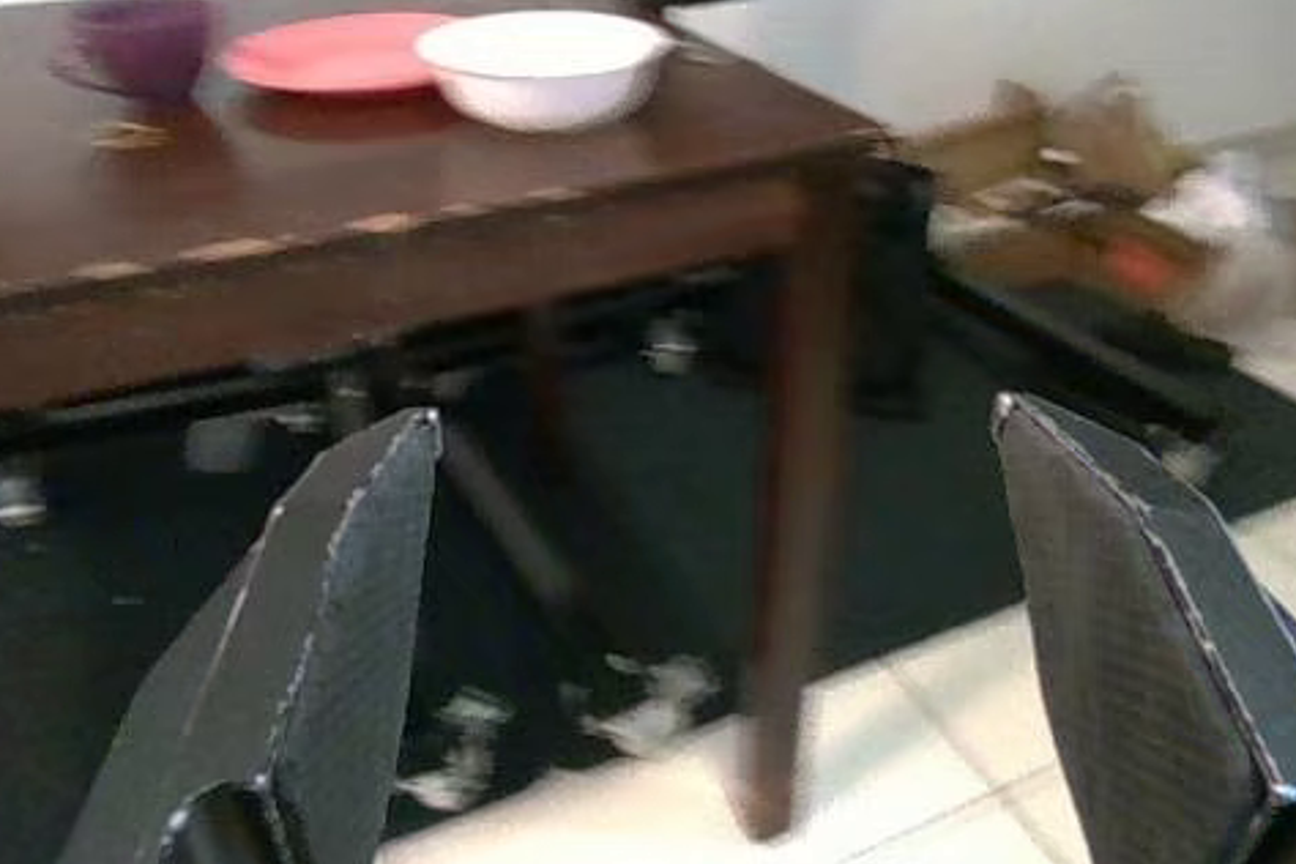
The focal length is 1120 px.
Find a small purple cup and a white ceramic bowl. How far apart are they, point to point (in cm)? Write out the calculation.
Small purple cup: pixel (138, 31), depth ≈ 69.0 cm
White ceramic bowl: pixel (490, 86), depth ≈ 64.6 cm
Difference across the image ≈ 22.9 cm
Depth difference = 69.0 - 64.6 = 4.4 cm
Distance = √(difference across the image² + depth difference²) = √(22.9² + 4.4²) = 23.3 cm
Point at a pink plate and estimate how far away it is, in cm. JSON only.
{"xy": [337, 53], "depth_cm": 82.1}
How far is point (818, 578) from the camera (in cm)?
78.6
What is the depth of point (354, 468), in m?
0.094
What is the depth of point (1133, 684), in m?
0.081
